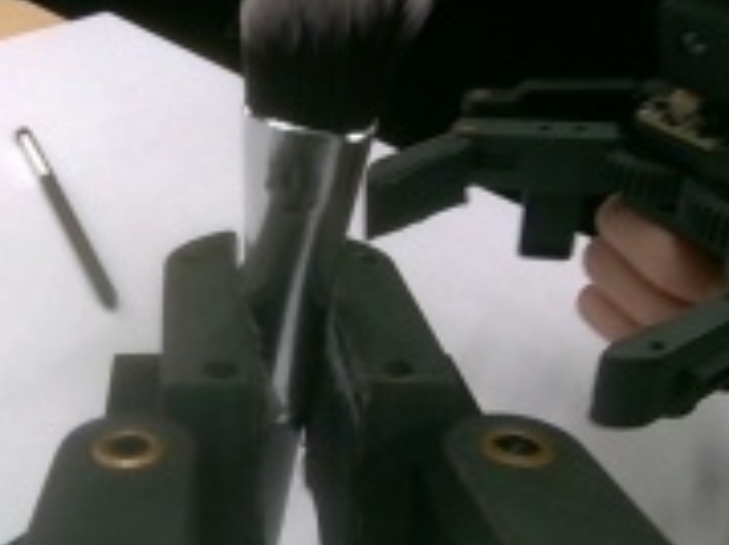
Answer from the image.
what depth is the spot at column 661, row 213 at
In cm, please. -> 28.0
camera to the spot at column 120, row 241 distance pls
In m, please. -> 0.413
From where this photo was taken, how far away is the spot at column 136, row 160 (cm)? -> 47.9
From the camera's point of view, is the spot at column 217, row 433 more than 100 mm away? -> no
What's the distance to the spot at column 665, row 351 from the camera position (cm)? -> 20.8
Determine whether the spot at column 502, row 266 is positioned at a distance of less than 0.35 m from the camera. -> no
